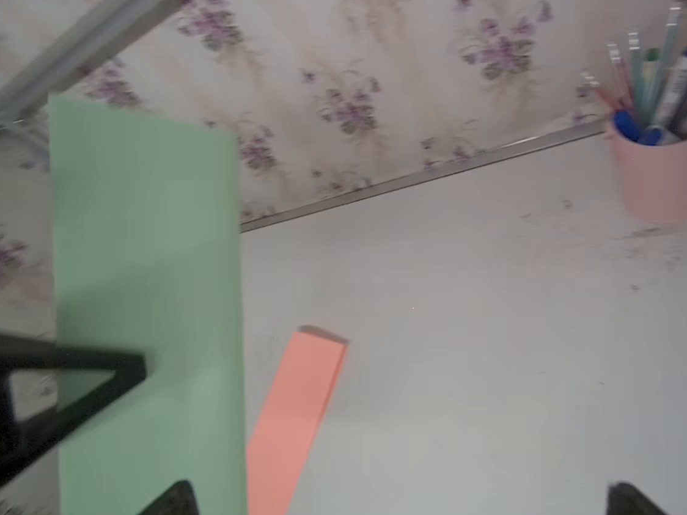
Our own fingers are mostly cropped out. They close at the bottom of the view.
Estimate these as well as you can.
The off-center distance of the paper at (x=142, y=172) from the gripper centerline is fifteen centimetres to the left.
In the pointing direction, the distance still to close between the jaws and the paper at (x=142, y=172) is eighteen centimetres.
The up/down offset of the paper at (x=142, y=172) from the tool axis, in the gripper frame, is three centimetres up.
